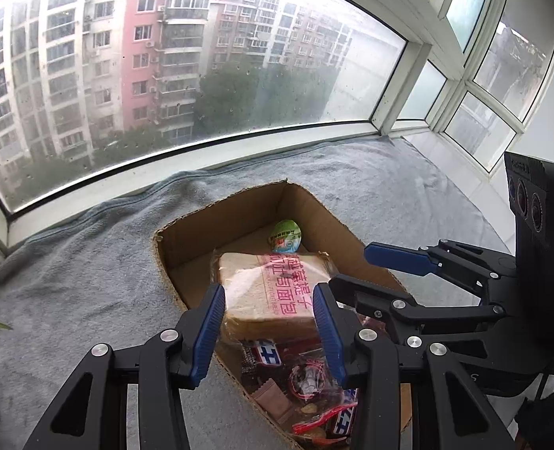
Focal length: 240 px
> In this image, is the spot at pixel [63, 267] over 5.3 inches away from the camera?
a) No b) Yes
b
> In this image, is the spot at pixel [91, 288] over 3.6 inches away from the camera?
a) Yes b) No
a
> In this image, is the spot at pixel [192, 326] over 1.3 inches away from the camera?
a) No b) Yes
b
